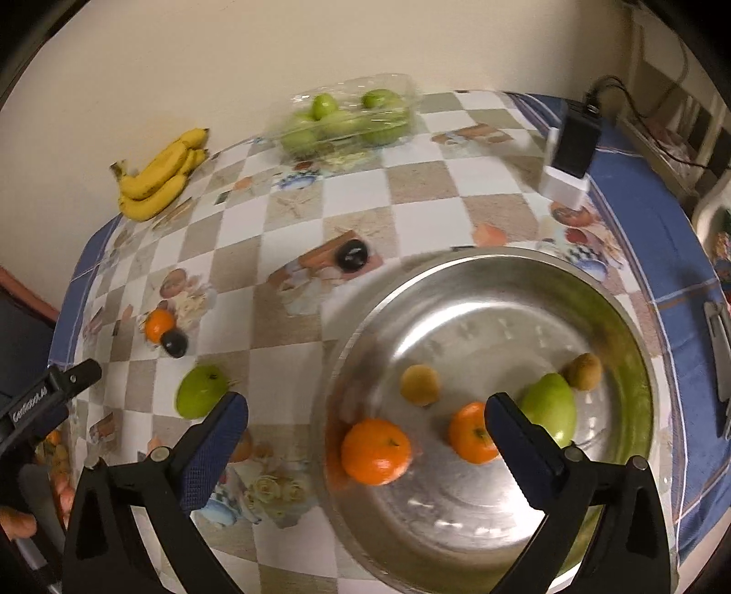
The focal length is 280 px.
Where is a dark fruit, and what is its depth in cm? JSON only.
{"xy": [173, 341], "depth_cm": 22.0}
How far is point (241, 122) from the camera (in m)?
0.361
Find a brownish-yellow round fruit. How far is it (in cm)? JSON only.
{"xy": [420, 382], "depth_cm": 16.3}
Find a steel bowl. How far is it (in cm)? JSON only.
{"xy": [501, 318], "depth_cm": 18.2}
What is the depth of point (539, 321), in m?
0.174
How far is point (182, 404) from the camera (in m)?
0.181
